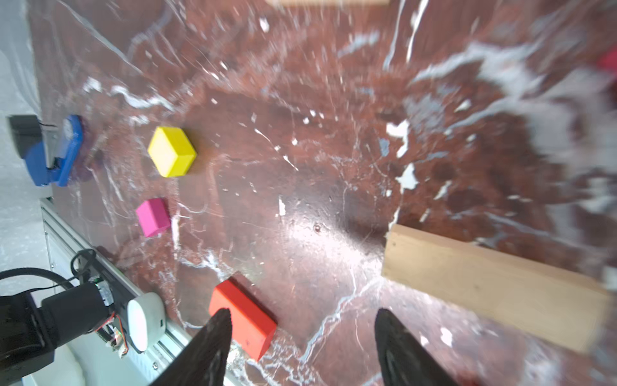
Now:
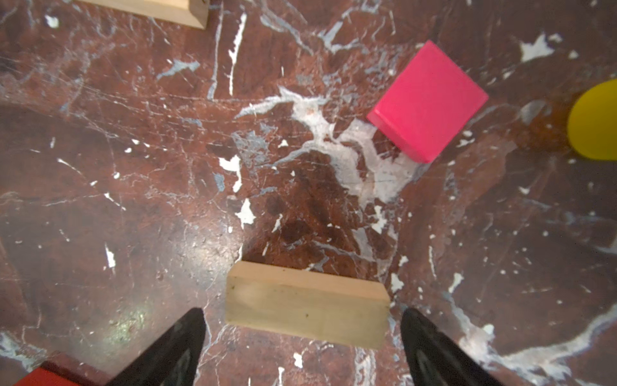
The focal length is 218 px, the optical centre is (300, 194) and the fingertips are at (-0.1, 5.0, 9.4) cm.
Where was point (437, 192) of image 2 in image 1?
out of view
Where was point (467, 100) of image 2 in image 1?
out of view
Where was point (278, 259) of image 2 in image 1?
[437, 228]
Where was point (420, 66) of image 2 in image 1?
out of view
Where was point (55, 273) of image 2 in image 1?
[244, 215]
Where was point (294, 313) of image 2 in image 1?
[461, 282]
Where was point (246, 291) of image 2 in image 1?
[408, 250]
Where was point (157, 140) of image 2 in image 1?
[331, 111]
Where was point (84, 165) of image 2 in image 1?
[272, 134]
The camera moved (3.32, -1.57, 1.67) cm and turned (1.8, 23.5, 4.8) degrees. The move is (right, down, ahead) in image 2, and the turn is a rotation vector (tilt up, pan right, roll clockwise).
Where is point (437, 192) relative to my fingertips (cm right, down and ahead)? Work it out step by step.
Same point in image 1: out of view, so can't triangulate
Depth ~ 10.1 cm
Right of the camera = (x - centre x) * depth / focal length = (437 - 300) * 10.1 / 218 = 6.3 cm
Down from the camera = (y - centre y) * depth / focal length = (192 - 194) * 10.1 / 218 = -0.1 cm
Offset = (right, down, depth) - fingertips = (6.3, -0.1, 10.1) - (-0.1, 5.0, 9.4) = (6.4, -5.1, 0.7) cm
Between the fingers? no
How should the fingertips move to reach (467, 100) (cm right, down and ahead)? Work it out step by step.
Same point in image 1: out of view, so can't triangulate
Depth ~ 8.1 cm
Right of the camera ~ 6.2 cm
Down from the camera ~ -3.3 cm
Offset = (right, down, depth) - fingertips = (6.2, -3.3, 8.1) - (-0.1, 5.0, 9.4) = (6.3, -8.3, -1.3) cm
Between the fingers? no
